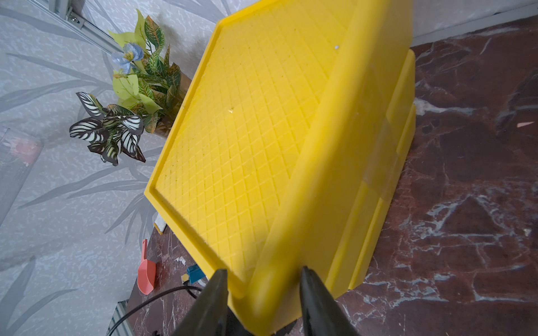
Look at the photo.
Q1. If the end effector should aim straight at the yellow box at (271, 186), what in-plane move is needed?
(A) right by 0.2 inches, down by 1.2 inches
(B) right by 0.2 inches, up by 1.2 inches
A1. B

Q2. Give me the range from the camera to the yellow box.
(A) 2.3 inches
(B) 1.2 inches
(C) 4.3 inches
A2. C

